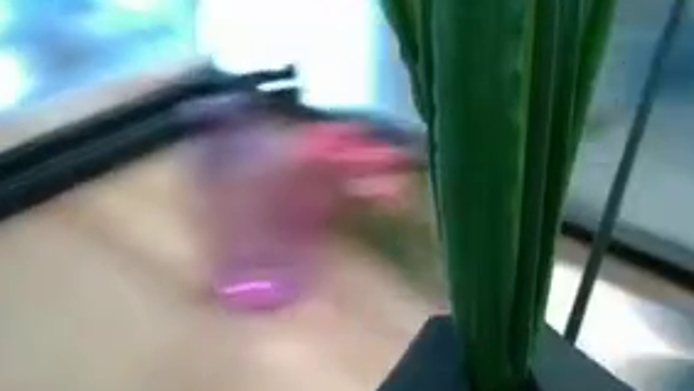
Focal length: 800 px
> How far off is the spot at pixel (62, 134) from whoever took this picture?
71.4 cm
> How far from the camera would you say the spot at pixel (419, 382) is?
8.3 cm
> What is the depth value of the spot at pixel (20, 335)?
50.9 cm
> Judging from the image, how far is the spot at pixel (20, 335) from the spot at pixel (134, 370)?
8.9 cm
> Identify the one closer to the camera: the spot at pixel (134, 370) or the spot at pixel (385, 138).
The spot at pixel (134, 370)
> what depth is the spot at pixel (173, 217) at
60.4 cm
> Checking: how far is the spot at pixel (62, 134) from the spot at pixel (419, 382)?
68.2 cm
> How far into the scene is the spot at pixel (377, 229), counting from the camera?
53.3 cm
